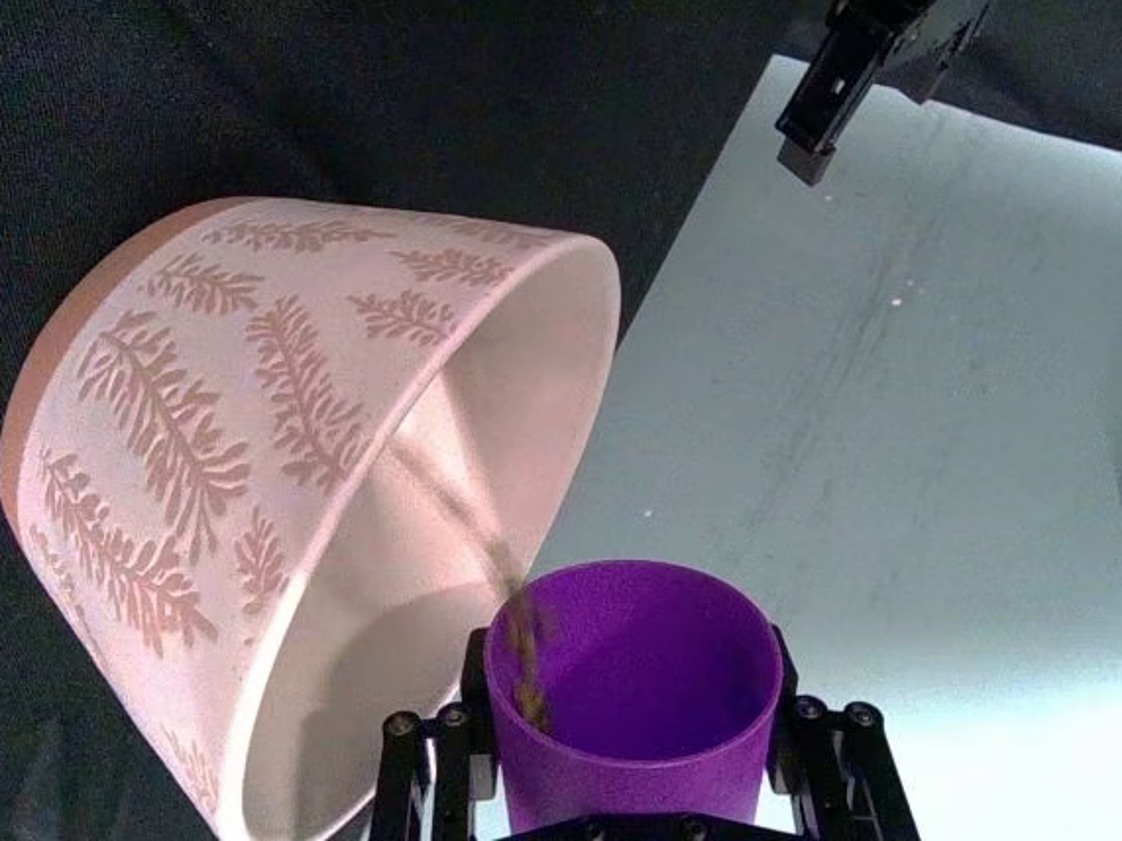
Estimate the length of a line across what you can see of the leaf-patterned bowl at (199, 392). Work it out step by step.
True size ≈ 9.8 cm
Edges: (128, 707), (428, 214)
Size in pixels = sqrt((428 - 128)^2 + (707 - 214)^2) = 577 px
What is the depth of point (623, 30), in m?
0.32
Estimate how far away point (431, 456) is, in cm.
22.6
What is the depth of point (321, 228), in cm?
14.2
